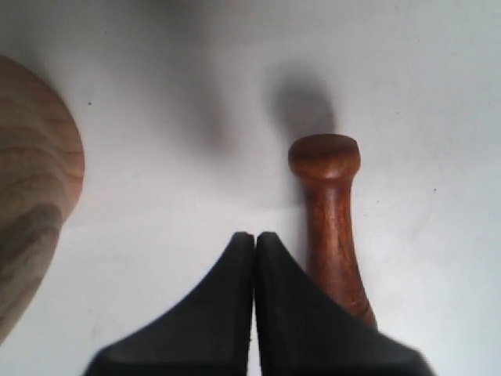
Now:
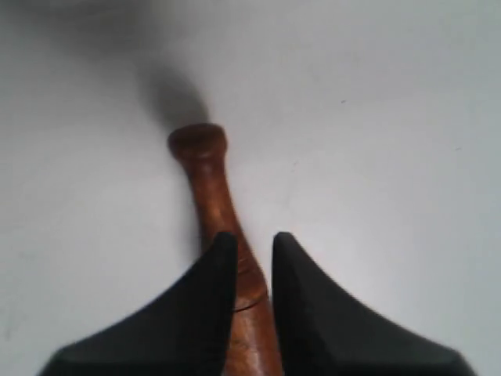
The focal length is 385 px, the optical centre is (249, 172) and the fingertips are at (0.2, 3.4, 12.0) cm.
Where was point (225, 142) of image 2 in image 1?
[356, 162]
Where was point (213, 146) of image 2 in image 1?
[341, 165]
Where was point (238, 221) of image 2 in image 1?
[355, 255]
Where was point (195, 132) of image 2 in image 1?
[321, 145]
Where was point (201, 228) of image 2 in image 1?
[309, 258]
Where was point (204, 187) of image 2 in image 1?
[324, 214]
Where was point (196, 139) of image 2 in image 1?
[321, 153]
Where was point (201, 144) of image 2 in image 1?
[327, 161]
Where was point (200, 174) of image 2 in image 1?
[320, 197]
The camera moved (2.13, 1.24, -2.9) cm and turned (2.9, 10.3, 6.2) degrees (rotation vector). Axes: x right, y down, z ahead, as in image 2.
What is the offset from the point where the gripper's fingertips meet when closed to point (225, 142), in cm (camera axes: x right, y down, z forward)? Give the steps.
Match in image 1: (356, 162)
Lens distortion: small
Without the rotation = (356, 162) rotated by (-2.9, -10.3, -6.2) degrees = (284, 174)
Parallax in x = 284 − 225 = 59 px
Pixels from centre = 284 − 249 = 35 px
Depth = (focal length × move right − pixels from centre × move ahead) / parallax = (385 × 2.13 − 35 × (-2.9)) / 59 = (820.05 − (-101.5)) / 59 = 921.55 / 59 = 15.6 cm
Right of the camera = (x − centre x) × depth / focal length = (225 − 249) × 15.6 / 385 = -1.0 cm
Down from the camera = (y − centre y) × depth / focal length = (142 − 172) × 15.6 / 385 = -1.2 cm
Offset = (right, down, depth) − fingertips = (-1.0, -1.2, 15.6) − (0.2, 3.4, 12.0) = (-1.2, -4.6, 3.6) cm
If I closed now, would that point be between the fingertips? no
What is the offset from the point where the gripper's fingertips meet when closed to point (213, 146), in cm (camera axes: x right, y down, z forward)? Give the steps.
Match in image 1: (341, 165)
Lens distortion: small
Without the rotation = (341, 165) rotated by (-2.9, -10.3, -6.2) degrees = (270, 178)
Parallax in x = 270 − 213 = 57 px
Pixels from centre = 270 − 249 = 21 px
Depth = (focal length × move right − pixels from centre × move ahead) / parallax = (385 × 2.13 − 21 × (-2.9)) / 57 = (820.05 − (-60.9)) / 57 = 880.95 / 57 = 15.5 cm
Right of the camera = (x − centre x) × depth / focal length = (213 − 249) × 15.5 / 385 = -1.4 cm
Down from the camera = (y − centre y) × depth / focal length = (146 − 172) × 15.5 / 385 = -1.0 cm
Offset = (right, down, depth) − fingertips = (-1.4, -1.0, 15.5) − (0.2, 3.4, 12.0) = (-1.6, -4.4, 3.5) cm
If I closed now, would that point be between the fingertips? no
